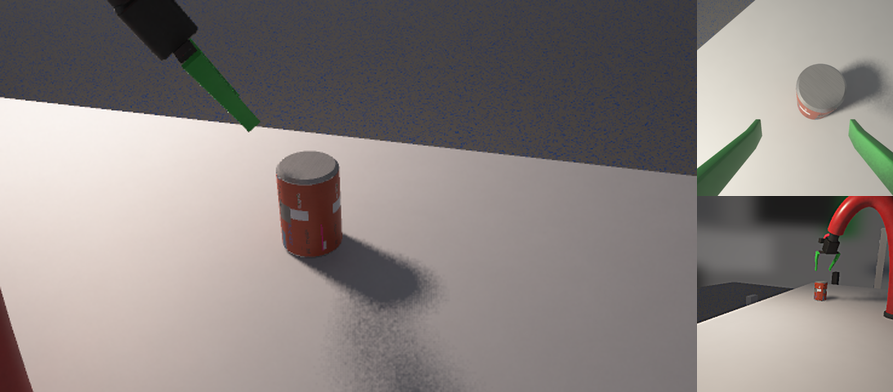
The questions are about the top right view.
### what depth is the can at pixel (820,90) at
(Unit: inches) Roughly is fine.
8

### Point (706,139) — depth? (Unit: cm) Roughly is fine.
31

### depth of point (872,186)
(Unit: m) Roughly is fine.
0.28

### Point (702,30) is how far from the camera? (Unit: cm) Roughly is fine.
126

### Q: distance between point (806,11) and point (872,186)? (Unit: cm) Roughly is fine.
41

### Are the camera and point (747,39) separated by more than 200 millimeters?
Yes

